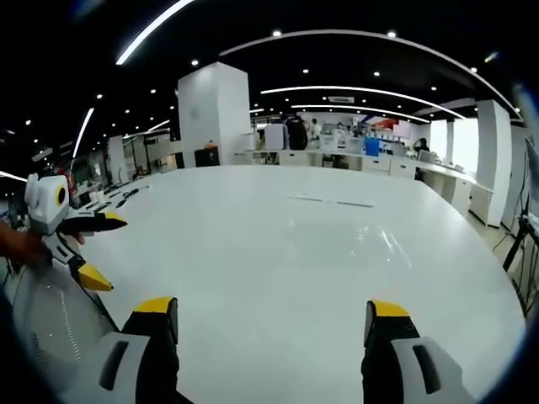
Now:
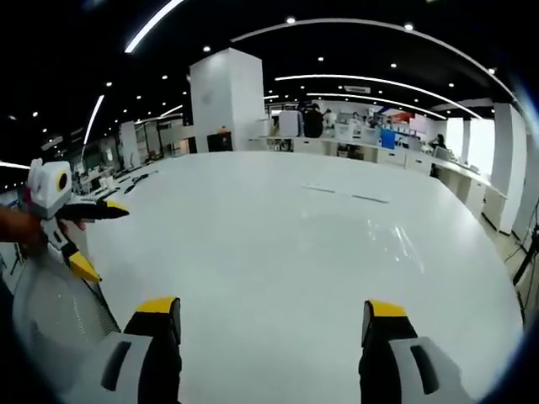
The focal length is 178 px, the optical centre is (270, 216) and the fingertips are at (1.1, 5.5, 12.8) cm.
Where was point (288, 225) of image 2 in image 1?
[279, 233]
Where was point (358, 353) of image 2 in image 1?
[359, 355]
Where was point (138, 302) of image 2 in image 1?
[135, 305]
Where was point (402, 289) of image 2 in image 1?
[394, 286]
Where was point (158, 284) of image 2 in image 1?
[156, 291]
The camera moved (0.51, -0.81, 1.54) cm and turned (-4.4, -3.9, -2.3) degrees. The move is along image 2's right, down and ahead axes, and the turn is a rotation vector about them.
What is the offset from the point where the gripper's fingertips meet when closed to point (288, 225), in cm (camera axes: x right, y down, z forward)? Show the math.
In image 1: (279, 233)
Lens distortion: small
Without the rotation = (279, 233) rotated by (4.4, 3.9, 2.3) degrees = (291, 220)
Shift in y = 220 − 225 = -5 px, too small to triangulate
Estimated depth ≈ 37.5 cm
Right of the camera = (x − centre x) × depth ÷ focal length = (288 − 270) × 37.5 ÷ 178 = 3.8 cm
Down from the camera = (y − centre y) × depth ÷ focal length = (225 − 216) × 37.5 ÷ 178 = 1.9 cm
From the fingertips = (right, down, depth) − fingertips = (3.8, 1.9, 37.5) − (1.1, 5.5, 12.8) = (2.7, -3.6, 24.7) cm
Would the fingertips close on that exact spot? no
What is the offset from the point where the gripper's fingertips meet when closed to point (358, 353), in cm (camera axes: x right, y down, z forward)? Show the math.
In image 1: (359, 355)
Lens distortion: too large to triangulate
Estimated depth ≈ 13.4 cm
Right of the camera ≈ 9.7 cm
Down from the camera ≈ 15.1 cm
From the fingertips = (right, down, depth) − fingertips = (9.7, 15.1, 13.4) − (1.1, 5.5, 12.8) = (8.6, 9.6, 0.6) cm
Would the fingertips close on that exact spot? no
